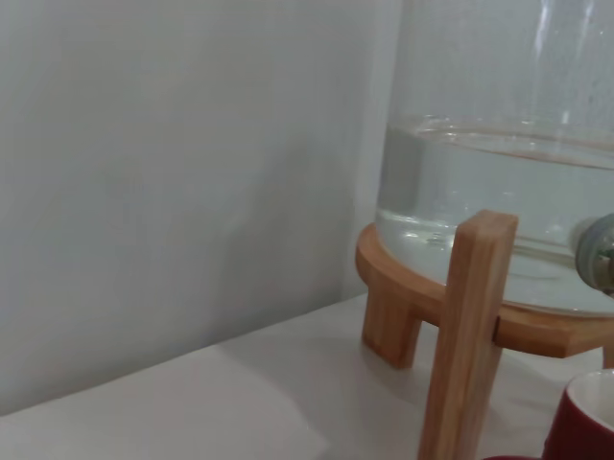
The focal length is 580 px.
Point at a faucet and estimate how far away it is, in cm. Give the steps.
Position in the image: (599, 252)
Opposite edges: (594, 221), (594, 287)
Span in pixels = 287 - 221 = 66 px
Real span ≈ 2.5 cm
Distance from the camera = focal length × real span / span in pixels = 580 × 2.5 / 66 = 22.0 cm
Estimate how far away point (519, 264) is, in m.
0.233
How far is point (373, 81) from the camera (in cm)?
42.1
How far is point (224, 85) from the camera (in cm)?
33.8
